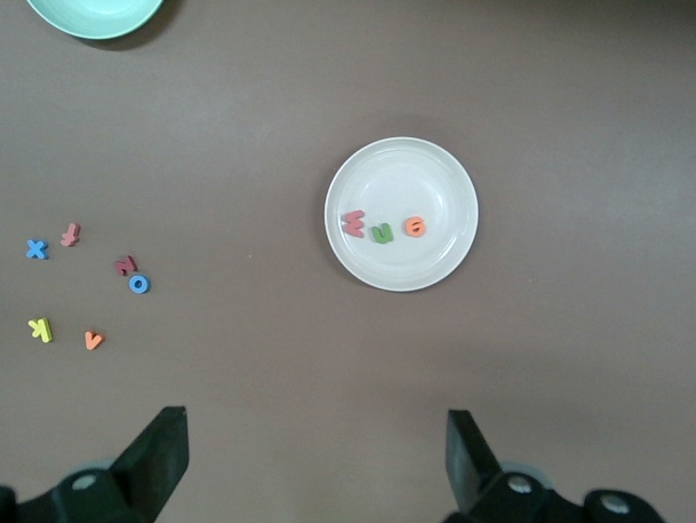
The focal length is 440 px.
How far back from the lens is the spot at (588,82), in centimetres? about 57.0 cm
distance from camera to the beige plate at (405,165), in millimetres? about 580 mm
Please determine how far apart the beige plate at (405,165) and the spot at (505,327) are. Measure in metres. about 0.263 m
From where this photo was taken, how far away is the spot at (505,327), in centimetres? about 61.0 cm
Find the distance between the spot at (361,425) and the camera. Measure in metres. about 0.632 m
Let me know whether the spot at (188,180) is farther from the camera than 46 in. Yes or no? no
